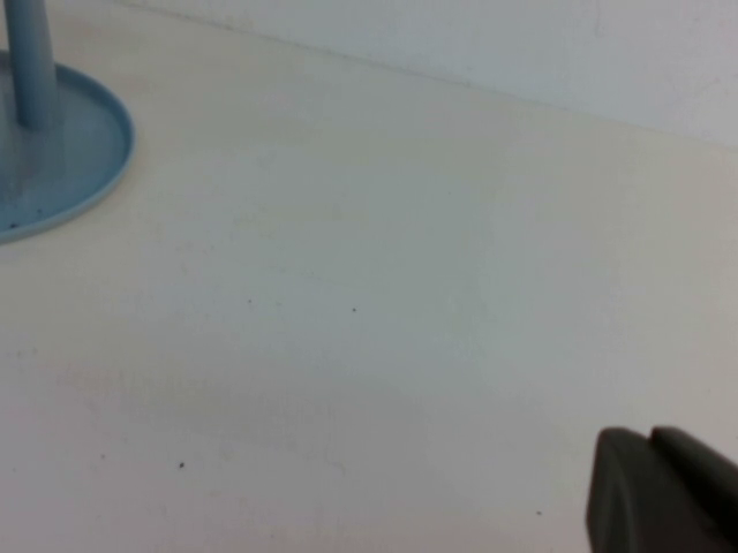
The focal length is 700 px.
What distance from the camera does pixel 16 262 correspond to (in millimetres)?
320

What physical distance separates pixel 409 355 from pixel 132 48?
0.302 metres

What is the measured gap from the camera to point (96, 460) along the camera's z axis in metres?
0.258

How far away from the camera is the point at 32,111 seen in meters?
0.382

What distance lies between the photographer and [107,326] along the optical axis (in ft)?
0.997

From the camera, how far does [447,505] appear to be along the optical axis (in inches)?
10.78

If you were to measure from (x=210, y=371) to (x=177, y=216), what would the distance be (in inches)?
4.13

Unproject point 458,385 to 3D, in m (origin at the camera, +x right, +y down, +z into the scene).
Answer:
(0.042, 0.043, 0.319)

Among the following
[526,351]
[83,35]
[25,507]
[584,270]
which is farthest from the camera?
[83,35]

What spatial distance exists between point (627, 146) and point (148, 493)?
0.417m

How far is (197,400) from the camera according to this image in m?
0.286

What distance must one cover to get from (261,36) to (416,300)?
283 millimetres

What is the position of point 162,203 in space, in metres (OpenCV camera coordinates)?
(-0.108, -0.046, 0.369)

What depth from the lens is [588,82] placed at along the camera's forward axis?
528mm

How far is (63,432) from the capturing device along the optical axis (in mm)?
264

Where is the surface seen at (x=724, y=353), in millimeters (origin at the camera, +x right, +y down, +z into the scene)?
(188, 32, 370)

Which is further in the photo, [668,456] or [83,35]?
[83,35]

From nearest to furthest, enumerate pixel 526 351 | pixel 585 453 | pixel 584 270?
pixel 585 453
pixel 526 351
pixel 584 270

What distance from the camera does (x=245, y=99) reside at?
1.509ft

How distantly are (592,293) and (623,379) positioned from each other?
0.060 meters

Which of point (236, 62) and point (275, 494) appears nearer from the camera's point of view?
point (275, 494)

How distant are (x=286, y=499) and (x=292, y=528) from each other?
0.037 ft

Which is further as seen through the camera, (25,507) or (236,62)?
(236,62)
